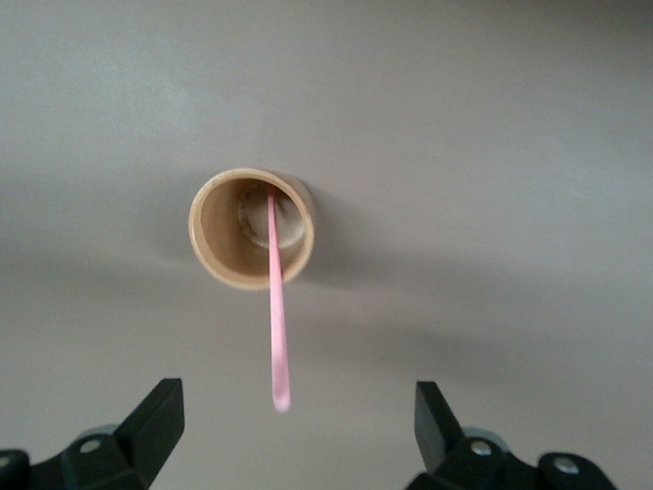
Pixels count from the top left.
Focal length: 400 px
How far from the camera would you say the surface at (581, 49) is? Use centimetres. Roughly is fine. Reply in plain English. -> About 35 cm.
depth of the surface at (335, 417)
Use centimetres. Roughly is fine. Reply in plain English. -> The depth is 42 cm.
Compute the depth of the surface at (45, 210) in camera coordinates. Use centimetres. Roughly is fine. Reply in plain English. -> 37 cm, roughly.
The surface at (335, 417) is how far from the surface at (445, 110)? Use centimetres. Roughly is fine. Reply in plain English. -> Somewhere around 33 cm.
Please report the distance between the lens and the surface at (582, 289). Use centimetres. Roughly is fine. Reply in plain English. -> Roughly 40 cm.
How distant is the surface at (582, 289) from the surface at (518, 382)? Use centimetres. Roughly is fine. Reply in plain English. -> Roughly 12 cm.
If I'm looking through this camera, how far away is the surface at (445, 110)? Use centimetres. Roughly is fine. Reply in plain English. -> Around 36 cm.
